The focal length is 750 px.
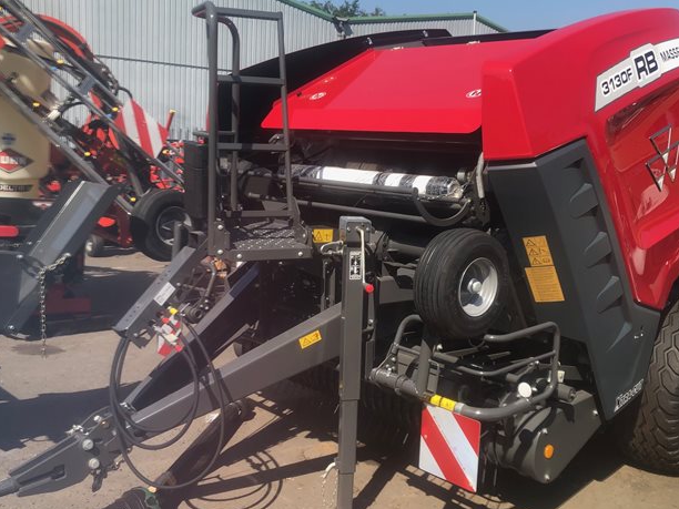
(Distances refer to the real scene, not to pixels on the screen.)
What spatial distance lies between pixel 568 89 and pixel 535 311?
94 centimetres

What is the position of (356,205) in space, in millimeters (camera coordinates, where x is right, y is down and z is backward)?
(85, -238, -3649)

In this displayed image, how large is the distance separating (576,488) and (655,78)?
207 centimetres

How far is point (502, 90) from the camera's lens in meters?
2.76

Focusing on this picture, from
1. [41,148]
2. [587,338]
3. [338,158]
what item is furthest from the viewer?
[41,148]

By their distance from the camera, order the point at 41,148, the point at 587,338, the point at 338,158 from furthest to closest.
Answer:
the point at 41,148
the point at 338,158
the point at 587,338

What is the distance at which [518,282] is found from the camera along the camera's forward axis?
3.22 meters

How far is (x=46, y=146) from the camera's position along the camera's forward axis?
250 inches

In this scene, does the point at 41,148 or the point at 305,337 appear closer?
the point at 305,337

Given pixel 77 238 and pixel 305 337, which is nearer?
pixel 305 337

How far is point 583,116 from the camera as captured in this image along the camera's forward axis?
2960mm

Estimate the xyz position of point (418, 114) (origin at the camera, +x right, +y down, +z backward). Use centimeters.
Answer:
(36, -63, -336)

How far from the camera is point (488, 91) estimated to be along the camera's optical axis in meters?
2.81

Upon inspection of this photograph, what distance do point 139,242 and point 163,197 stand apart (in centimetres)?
48

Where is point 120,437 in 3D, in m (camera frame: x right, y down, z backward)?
(-0.92, 0.77, -3.15)

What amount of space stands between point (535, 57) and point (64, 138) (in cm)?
479

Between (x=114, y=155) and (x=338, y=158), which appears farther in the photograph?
(x=114, y=155)

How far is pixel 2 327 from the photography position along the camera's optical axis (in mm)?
4024

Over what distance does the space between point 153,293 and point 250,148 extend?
759 mm

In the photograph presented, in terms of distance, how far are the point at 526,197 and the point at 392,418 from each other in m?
1.64

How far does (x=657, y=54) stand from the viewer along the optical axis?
11.0ft

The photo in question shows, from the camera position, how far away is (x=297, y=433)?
440 cm

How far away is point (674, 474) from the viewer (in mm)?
3819
